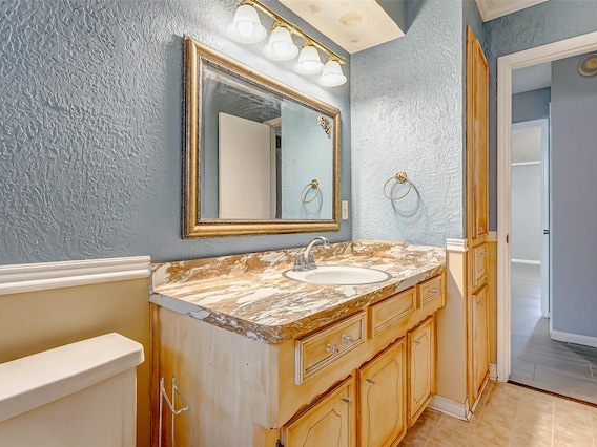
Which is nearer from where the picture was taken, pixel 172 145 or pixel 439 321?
pixel 172 145

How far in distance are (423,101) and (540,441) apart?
1783 mm

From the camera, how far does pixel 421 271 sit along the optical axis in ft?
4.61

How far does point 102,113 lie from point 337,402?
3.63 feet

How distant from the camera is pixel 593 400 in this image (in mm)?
1840

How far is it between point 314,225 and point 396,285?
667 mm

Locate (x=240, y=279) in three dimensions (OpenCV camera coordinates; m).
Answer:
(-0.22, 0.22, 1.24)

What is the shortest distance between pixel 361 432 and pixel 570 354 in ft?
7.61

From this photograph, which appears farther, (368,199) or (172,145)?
(368,199)

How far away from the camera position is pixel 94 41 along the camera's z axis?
3.04ft

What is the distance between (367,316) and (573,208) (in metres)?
2.61

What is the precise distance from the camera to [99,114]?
3.08 ft

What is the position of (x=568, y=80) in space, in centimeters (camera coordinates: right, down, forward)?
(220, -117, 263)

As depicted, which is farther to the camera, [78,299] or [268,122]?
[268,122]

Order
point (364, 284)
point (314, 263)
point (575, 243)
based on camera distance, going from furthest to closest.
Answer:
1. point (575, 243)
2. point (314, 263)
3. point (364, 284)

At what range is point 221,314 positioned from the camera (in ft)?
2.68

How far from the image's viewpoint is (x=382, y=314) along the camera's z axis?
1.12 meters

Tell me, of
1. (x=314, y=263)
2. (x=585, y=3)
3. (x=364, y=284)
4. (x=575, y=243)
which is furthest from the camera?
(x=575, y=243)

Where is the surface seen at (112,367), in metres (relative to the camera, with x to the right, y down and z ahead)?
(-0.43, 0.34, 0.75)

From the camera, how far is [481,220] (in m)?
1.95

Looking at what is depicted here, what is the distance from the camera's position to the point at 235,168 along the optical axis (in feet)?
4.48

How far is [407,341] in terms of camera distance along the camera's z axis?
4.50 ft

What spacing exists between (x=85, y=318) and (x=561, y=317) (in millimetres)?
3374
